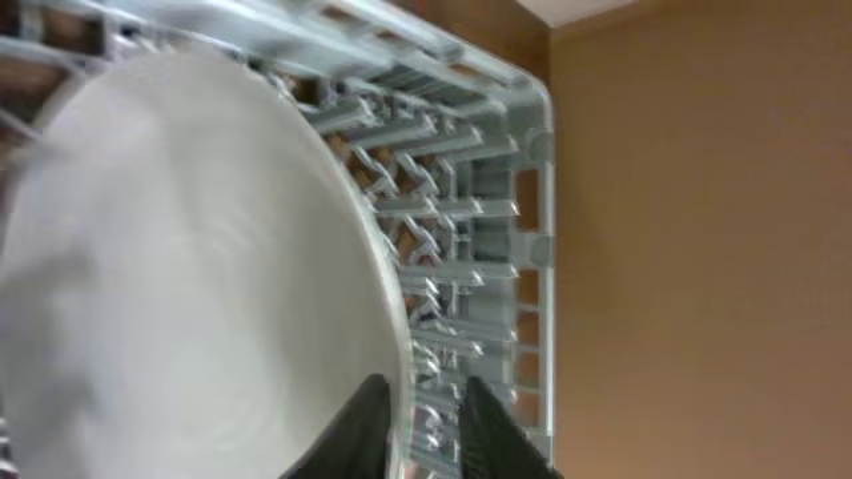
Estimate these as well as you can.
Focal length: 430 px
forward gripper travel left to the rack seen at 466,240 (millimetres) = 317
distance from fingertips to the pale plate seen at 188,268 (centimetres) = 11.1
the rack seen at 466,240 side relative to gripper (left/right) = right
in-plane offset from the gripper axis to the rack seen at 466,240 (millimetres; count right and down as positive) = (42, 108)
